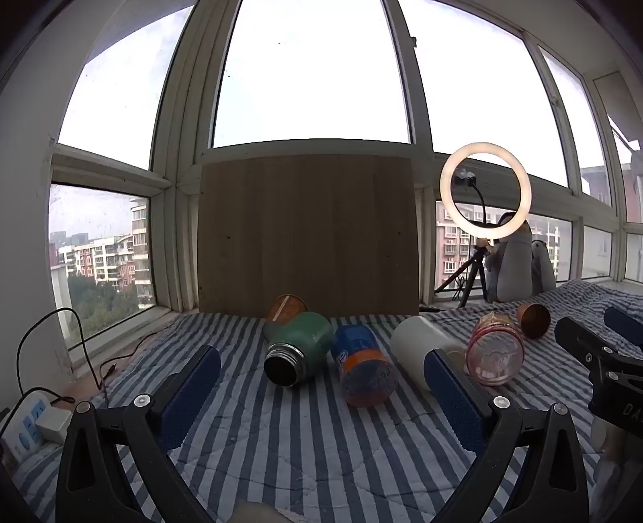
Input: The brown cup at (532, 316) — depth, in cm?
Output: About 34.8 centimeters from the camera.
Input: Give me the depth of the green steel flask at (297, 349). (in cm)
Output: It's 29.3 centimeters away.
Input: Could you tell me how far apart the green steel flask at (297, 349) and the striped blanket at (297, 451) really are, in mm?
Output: ~130 millimeters
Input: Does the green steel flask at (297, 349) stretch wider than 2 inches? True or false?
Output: True.
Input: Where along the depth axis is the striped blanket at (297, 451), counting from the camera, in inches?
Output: Roughly 7.2 inches.
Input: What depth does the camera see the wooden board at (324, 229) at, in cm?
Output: Maybe 56.0 centimeters.
